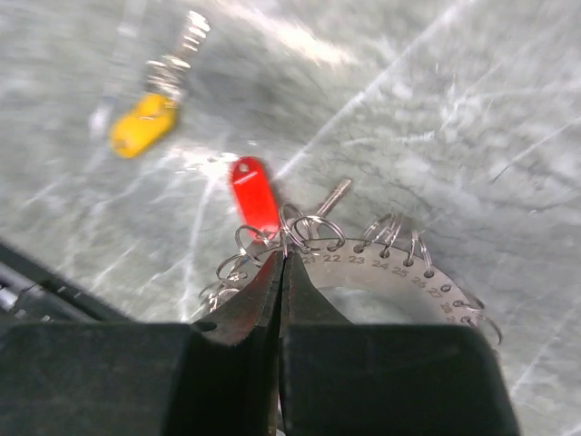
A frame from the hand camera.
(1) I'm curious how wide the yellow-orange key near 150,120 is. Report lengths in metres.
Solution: 0.021 metres
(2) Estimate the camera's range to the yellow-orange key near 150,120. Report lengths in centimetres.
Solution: 20.2 centimetres
